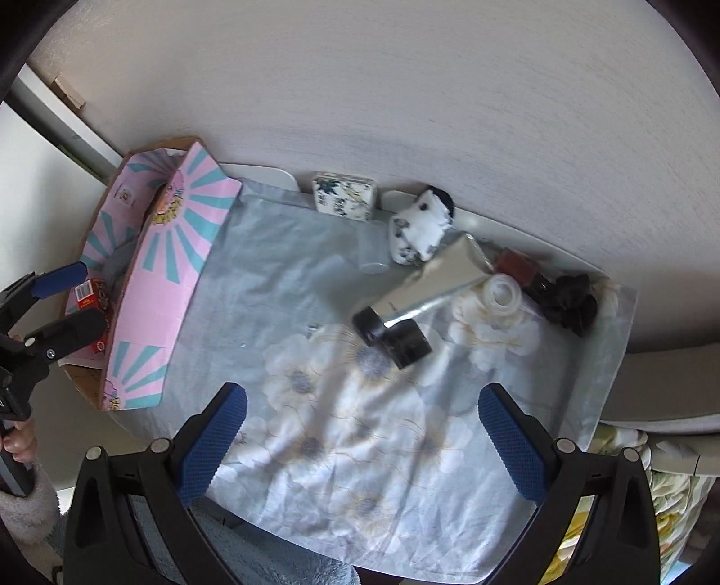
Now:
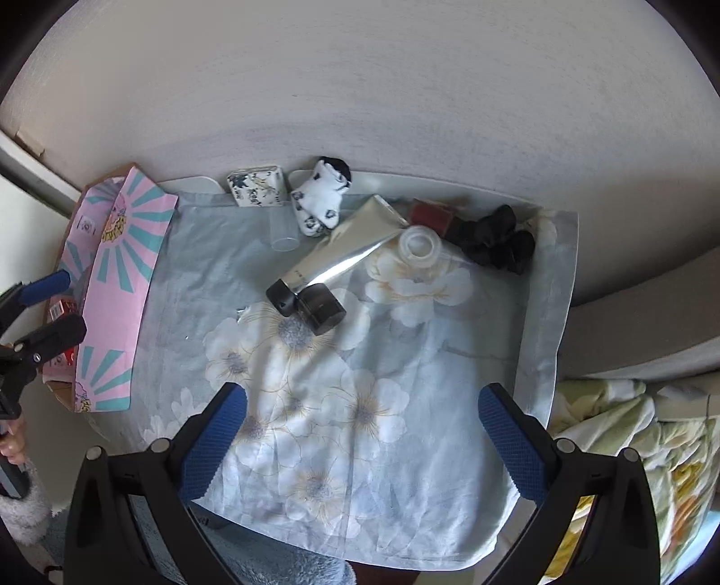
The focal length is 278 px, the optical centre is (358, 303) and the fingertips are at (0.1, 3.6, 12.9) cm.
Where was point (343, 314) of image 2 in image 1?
[430, 354]
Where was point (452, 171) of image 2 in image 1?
[546, 231]
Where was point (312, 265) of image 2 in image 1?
[406, 299]
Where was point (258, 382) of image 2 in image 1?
[328, 406]
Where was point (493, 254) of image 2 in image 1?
[565, 316]
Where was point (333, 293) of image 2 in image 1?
[421, 330]
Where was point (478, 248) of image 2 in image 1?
[556, 309]
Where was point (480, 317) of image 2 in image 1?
[540, 368]
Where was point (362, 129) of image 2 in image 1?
[484, 173]
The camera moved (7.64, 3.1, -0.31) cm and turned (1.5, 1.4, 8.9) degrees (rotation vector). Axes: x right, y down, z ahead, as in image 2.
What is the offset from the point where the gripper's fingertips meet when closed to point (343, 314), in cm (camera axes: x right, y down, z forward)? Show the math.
Same point in image 1: (430, 354)
Lens distortion: small
Corrected for the turn = (430, 354) rotated by (-1.5, -1.4, -8.9) degrees = (431, 350)
Disparity in x = 431 − 343 = 88 px
Pixels from centre = 431 − 358 = 73 px
Depth = (focal length × move right − pixels from centre × move ahead) / disparity = (278 × 7.64 − 73 × (-0.31)) / 88 = (2123.92 − (-22.63)) / 88 = 2146.55 / 88 = 24.4 cm
Right of the camera = (x − centre x) × depth / focal length = (343 − 358) × 24.4 / 278 = -1.3 cm
Down from the camera = (y − centre y) × depth / focal length = (314 − 303) × 24.4 / 278 = 1.0 cm
From the fingertips = (right, down, depth) − fingertips = (-1.3, 1.0, 24.4) − (0.1, 3.6, 12.9) = (-1.4, -2.6, 11.5) cm
Between the fingers? no
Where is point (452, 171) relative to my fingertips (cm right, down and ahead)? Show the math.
Same point in image 1: (546, 231)
Lens distortion: too large to triangulate
Estimated depth ≈ 22.7 cm
Right of the camera ≈ 8.7 cm
Down from the camera ≈ -12.3 cm
From the fingertips = (right, down, depth) − fingertips = (8.7, -12.3, 22.7) − (0.1, 3.6, 12.9) = (8.6, -15.9, 9.8) cm
Between the fingers? no
